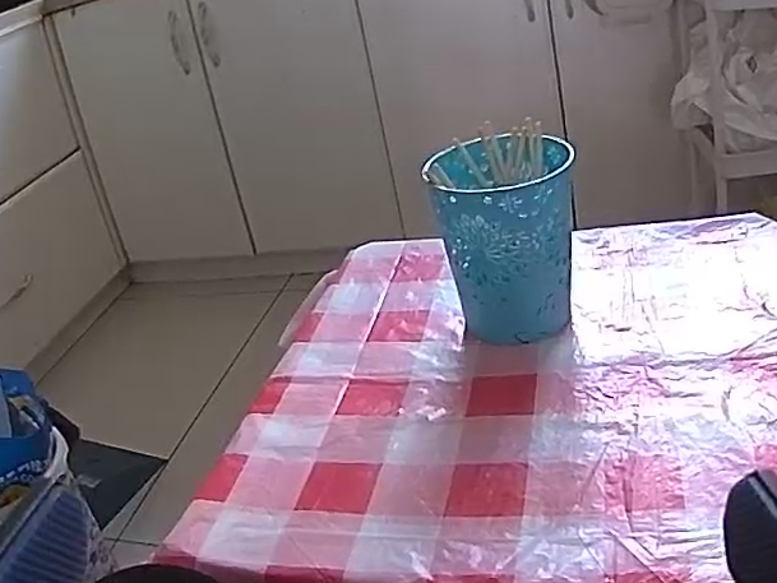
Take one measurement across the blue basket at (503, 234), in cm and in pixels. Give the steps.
Physical span ≈ 10.9 cm
Opposite edges: (443, 240), (569, 240)
Span in pixels = 569 - 443 = 126 px
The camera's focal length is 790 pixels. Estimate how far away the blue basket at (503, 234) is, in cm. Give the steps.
Depth = focal length * physical span / span in pixels = 790 * 10.9 / 126 = 68.3 cm
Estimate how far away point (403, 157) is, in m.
1.636
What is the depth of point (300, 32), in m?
1.548
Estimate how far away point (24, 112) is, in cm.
157.9
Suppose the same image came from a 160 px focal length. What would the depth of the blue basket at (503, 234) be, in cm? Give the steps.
Depth = focal length * physical span / span in pixels = 160 * 10.9 / 126 = 13.8 cm
